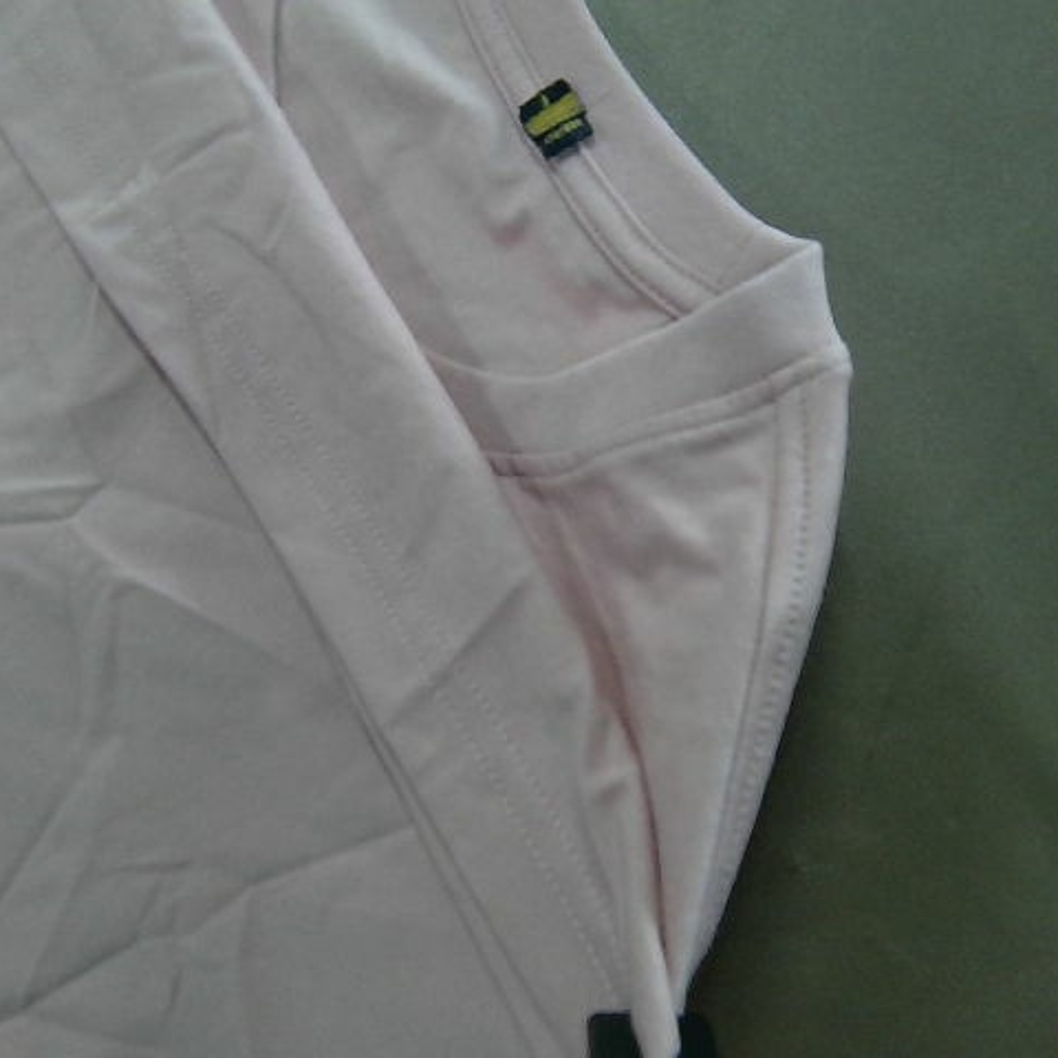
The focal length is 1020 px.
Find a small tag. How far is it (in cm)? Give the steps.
Location: (552, 115)
Edges: (540, 93), (572, 146)
Size in the image = √((572 - 540)² + (146 - 93)²) = 62 px
Real size ≈ 1.4 cm
Distance = focal length × real size / size in the image = 1020 × 1.4 / 62 = 23.0 cm
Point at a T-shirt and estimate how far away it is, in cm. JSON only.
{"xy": [351, 417], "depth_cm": 21.3}
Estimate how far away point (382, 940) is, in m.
0.202
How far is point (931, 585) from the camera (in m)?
0.201
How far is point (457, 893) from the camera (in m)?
0.200
